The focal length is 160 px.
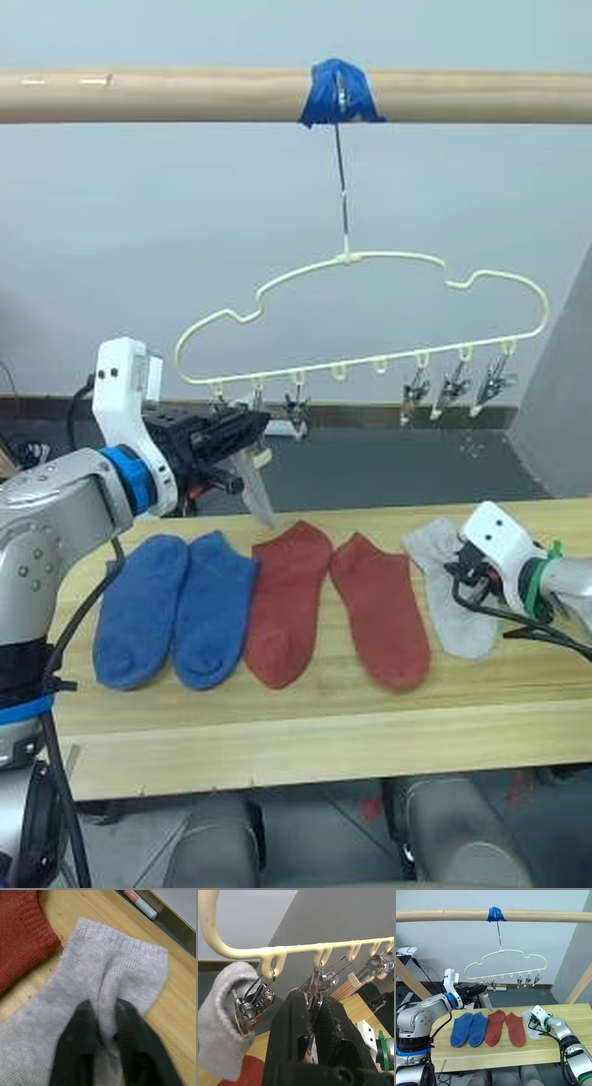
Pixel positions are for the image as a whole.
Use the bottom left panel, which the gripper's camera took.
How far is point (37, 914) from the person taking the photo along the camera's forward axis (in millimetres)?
117

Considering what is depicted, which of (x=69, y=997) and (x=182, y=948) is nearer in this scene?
(x=69, y=997)

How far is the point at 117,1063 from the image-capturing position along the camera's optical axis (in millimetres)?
92

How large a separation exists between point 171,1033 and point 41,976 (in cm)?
10.1

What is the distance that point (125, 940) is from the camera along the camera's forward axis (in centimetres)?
11.5

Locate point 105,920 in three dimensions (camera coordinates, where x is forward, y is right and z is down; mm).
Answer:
(136, 6, -58)

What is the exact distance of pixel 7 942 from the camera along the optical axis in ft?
0.359

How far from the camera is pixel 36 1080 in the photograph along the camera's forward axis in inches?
3.05

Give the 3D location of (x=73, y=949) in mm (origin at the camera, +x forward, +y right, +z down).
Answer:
(108, -17, -26)

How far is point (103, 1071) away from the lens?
0.290 feet

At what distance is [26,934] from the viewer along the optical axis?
113mm

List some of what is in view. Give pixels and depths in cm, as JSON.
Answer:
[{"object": "grey sock", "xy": [93, 988], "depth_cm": 9.8}]

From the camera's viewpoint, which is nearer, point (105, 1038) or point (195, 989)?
point (105, 1038)

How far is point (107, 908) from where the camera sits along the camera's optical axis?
14.0cm

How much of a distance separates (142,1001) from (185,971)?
0.053 meters

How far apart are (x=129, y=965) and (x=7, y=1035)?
85 mm

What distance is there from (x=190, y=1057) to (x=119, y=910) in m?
0.128
